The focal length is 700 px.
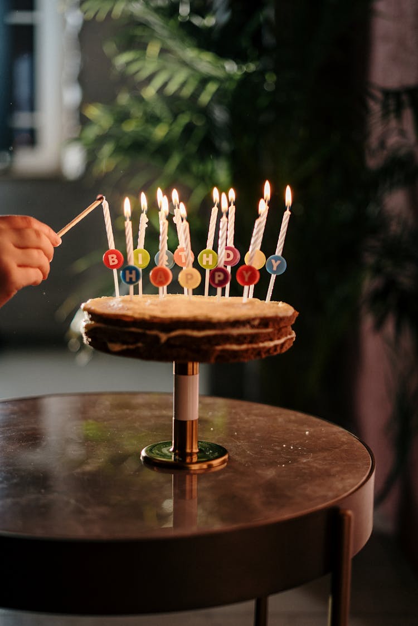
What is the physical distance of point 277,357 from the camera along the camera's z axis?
223cm

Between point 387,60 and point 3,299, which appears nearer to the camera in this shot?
point 3,299

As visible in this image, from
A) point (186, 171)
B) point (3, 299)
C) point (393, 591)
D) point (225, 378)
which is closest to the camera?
point (3, 299)

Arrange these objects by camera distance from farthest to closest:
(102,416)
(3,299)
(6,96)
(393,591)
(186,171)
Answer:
1. (6,96)
2. (186,171)
3. (393,591)
4. (102,416)
5. (3,299)

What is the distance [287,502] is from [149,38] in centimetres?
181

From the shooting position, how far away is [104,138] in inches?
89.0

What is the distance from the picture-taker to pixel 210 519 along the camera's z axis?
77 centimetres

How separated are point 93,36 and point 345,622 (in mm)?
4815

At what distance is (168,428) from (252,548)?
1.38 feet

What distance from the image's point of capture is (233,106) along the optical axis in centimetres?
209

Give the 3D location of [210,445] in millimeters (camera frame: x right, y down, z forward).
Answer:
(2, 198, 1041)

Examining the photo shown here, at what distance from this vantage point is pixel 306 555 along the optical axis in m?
0.79

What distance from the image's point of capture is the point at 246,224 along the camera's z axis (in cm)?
206

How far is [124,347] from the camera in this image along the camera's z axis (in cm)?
91

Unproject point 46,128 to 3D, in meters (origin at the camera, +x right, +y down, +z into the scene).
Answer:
(-1.18, -1.34, 5.08)

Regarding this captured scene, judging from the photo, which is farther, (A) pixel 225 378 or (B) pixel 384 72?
(A) pixel 225 378

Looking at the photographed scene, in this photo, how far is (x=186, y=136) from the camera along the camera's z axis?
2.18 m

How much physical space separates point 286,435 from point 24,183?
4.30 m

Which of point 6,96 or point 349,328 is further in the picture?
point 6,96

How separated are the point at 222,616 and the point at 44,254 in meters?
1.19

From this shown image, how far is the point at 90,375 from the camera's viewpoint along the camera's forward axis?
14.2ft

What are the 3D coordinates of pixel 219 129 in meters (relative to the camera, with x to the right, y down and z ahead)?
(0.03, -0.58, 2.21)

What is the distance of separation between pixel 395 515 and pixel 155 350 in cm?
163
